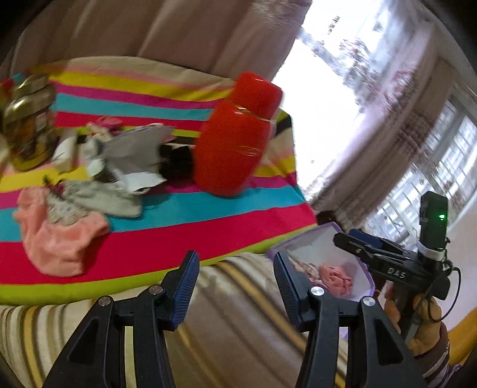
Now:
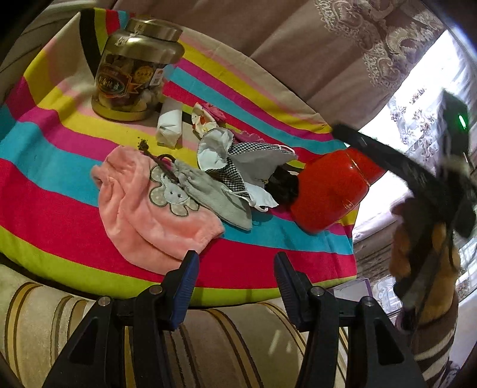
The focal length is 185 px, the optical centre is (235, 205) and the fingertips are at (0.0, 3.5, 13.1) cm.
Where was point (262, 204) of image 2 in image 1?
[139, 187]
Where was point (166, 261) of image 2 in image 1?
[63, 264]
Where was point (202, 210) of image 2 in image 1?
[90, 214]
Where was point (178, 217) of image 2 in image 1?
[67, 227]
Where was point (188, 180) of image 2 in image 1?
[75, 193]
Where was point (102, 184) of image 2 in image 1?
[21, 223]
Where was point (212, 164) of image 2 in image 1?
[96, 171]
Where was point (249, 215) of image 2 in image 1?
[138, 202]
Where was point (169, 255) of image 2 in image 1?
[63, 258]
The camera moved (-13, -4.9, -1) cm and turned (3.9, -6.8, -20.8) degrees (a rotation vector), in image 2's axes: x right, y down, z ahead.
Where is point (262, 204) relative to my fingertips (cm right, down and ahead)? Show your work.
Match in image 1: (139, 187)
Lens distortion: too large to triangulate
Depth by eye ≈ 26.1 cm
Right of the camera = (x − centre x) × depth / focal length = (262 − 235) × 26.1 / 185 = 3.8 cm
Down from the camera = (y − centre y) × depth / focal length = (204 − 205) × 26.1 / 185 = -0.1 cm
Offset = (right, down, depth) − fingertips = (3.8, -0.1, 26.1) − (0.0, 3.5, 13.1) = (3.8, -3.6, 13.0) cm
Between the fingers? no
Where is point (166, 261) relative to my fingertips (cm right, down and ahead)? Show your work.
Match in image 1: (63, 264)
Lens distortion: too large to triangulate
Depth by eye ≈ 16.8 cm
Right of the camera ≈ -6.9 cm
Down from the camera ≈ 5.6 cm
Offset = (right, down, depth) − fingertips = (-6.9, 5.6, 16.8) − (0.0, 3.5, 13.1) = (-6.9, 2.1, 3.7) cm
Between the fingers? no
